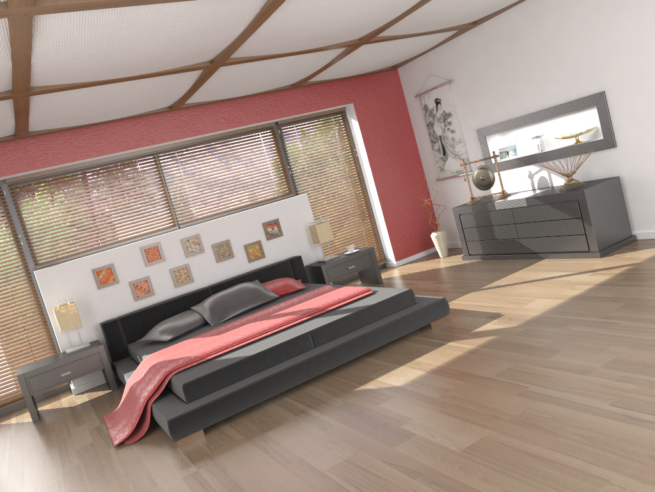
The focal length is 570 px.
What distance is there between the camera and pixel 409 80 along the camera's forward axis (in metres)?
7.17

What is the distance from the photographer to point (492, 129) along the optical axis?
245 inches

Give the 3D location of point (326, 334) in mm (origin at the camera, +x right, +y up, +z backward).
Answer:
(-7, -615, -3965)

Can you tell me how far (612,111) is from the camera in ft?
16.5

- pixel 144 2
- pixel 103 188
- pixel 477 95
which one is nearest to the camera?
pixel 144 2

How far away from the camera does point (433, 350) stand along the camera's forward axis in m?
3.77

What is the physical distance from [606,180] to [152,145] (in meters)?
4.37

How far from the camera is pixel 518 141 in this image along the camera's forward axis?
248 inches

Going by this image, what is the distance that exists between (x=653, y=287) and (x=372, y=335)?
6.24ft

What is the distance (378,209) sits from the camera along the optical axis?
7.14 m

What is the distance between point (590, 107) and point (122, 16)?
14.4 ft

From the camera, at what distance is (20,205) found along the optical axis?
17.7ft

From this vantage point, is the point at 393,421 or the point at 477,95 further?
the point at 477,95

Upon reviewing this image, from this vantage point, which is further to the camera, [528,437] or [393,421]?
[393,421]

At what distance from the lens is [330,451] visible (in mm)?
2766

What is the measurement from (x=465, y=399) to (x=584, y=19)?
3.80 m

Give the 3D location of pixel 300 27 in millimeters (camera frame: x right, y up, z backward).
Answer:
(-184, 1512, -3926)

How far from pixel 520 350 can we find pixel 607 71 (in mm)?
2974

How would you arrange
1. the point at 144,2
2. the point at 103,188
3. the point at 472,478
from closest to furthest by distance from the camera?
the point at 472,478 → the point at 144,2 → the point at 103,188

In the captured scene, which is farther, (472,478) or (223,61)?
(223,61)

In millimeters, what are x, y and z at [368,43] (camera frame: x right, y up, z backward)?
(369, 1835, -5159)

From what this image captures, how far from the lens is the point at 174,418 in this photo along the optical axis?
331 cm

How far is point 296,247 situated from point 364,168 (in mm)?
1483
